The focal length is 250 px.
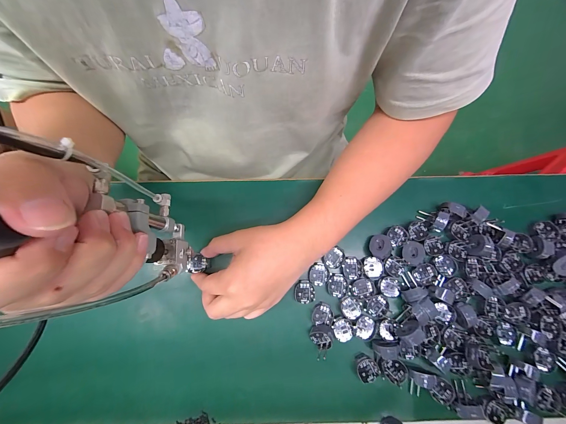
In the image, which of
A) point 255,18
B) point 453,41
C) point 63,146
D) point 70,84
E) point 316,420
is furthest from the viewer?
point 316,420

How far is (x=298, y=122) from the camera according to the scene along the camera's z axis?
30.2cm

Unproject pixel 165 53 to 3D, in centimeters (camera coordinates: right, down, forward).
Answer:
(-10.7, -14.4, 22.3)

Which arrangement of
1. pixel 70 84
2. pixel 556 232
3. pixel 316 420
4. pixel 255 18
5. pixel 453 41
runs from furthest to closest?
pixel 556 232 > pixel 316 420 > pixel 70 84 > pixel 453 41 > pixel 255 18

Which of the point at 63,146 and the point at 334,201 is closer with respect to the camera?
the point at 63,146

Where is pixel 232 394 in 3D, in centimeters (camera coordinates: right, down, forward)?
(-5.9, 21.4, 28.8)

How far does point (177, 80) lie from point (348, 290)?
12.04 inches

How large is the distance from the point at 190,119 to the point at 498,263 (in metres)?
0.43

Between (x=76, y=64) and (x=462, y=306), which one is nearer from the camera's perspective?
(x=76, y=64)

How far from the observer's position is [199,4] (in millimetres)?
182

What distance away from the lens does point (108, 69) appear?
0.786 ft

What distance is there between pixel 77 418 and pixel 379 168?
454 millimetres

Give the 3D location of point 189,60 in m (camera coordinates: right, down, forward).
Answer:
(-0.088, -0.142, 0.230)

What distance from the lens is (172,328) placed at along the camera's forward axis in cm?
30.5

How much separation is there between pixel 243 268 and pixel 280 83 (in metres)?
0.19

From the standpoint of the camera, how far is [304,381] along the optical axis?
295 mm

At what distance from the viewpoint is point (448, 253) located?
312 mm

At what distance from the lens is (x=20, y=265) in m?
0.10

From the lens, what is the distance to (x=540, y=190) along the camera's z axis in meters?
0.33

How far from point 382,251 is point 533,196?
22.9cm

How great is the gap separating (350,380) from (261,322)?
0.13m

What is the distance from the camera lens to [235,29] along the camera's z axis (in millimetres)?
195

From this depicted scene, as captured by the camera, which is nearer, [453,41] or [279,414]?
[453,41]
